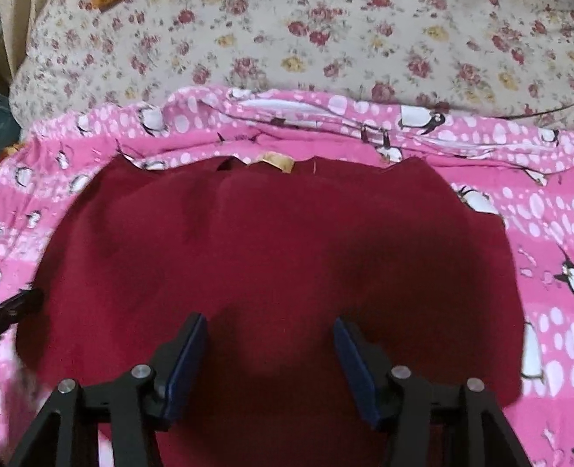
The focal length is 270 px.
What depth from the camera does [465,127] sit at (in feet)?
0.699

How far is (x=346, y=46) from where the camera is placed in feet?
0.784

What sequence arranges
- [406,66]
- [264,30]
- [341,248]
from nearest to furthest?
[341,248] → [406,66] → [264,30]

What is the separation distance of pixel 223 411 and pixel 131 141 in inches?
14.46

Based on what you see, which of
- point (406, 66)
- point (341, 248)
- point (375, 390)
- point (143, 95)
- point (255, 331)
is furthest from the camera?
point (143, 95)

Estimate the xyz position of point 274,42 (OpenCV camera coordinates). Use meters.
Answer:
(-0.010, -0.226, 0.256)

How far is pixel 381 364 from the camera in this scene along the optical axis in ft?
0.263

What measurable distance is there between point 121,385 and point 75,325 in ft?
0.402

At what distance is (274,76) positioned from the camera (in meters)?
0.262

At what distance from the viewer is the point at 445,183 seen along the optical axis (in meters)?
0.172

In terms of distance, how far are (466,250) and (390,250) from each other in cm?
5.4

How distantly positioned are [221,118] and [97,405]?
0.300m

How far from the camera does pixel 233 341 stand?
4.75 inches

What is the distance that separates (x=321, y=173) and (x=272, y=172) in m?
0.054

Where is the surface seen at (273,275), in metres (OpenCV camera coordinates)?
(-0.007, 0.023, 0.142)

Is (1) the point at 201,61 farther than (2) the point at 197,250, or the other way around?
(1) the point at 201,61

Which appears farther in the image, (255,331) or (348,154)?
(348,154)

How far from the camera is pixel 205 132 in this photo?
29.7cm

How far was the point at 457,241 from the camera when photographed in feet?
0.463

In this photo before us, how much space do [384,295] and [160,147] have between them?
32.4 centimetres

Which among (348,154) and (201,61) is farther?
(201,61)

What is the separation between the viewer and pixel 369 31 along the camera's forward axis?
0.752 feet

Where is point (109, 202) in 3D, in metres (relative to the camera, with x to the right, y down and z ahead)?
(-0.162, -0.032, 0.206)
